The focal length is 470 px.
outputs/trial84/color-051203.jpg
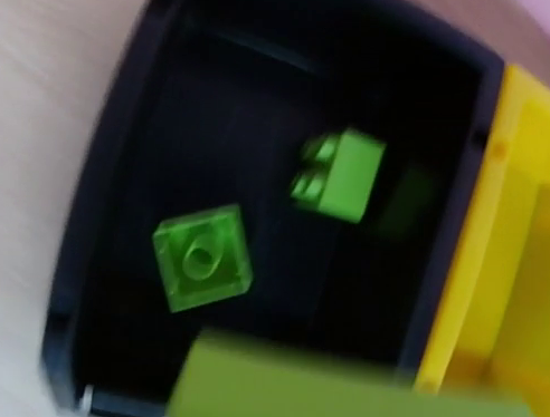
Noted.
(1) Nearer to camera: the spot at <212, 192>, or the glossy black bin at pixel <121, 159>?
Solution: The glossy black bin at pixel <121, 159>
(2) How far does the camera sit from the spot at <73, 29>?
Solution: 18.2 cm
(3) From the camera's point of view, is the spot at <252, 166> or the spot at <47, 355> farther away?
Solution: The spot at <252, 166>
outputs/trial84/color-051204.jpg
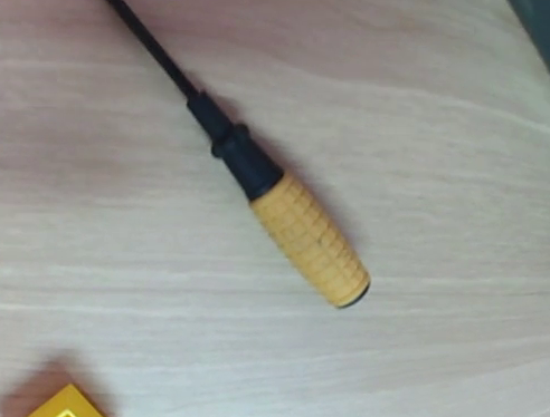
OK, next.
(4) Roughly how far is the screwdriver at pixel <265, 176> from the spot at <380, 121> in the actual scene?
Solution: 5.9 cm
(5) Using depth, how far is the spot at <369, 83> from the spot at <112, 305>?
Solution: 13.2 cm
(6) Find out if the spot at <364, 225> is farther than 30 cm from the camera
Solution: Nope
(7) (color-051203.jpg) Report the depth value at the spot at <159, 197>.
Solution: 19.7 cm
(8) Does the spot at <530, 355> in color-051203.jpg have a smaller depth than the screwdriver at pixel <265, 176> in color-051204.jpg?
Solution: Nope
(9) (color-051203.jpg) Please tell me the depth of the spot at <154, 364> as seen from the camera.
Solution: 19.8 cm
